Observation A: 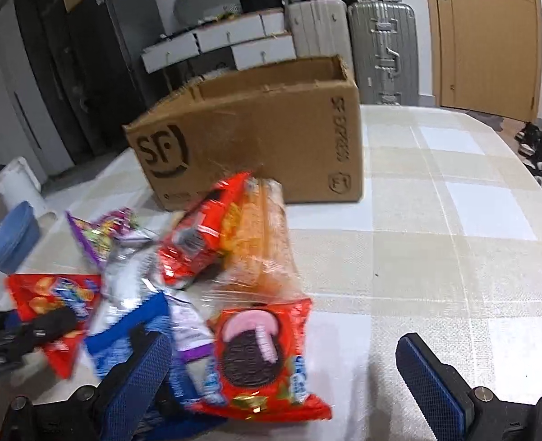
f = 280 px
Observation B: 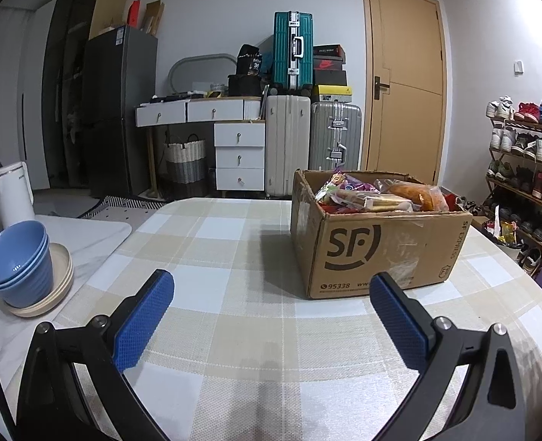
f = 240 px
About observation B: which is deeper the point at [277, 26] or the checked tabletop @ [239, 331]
point at [277, 26]
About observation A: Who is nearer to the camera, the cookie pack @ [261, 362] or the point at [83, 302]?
cookie pack @ [261, 362]
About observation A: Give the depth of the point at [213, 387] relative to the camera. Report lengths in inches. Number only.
4.6
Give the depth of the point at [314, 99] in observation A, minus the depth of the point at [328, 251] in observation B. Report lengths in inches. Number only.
-2.2
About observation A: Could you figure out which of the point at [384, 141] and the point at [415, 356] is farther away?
point at [384, 141]
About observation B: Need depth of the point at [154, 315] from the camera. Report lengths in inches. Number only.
3.6
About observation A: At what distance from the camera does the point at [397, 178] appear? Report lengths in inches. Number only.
10.8
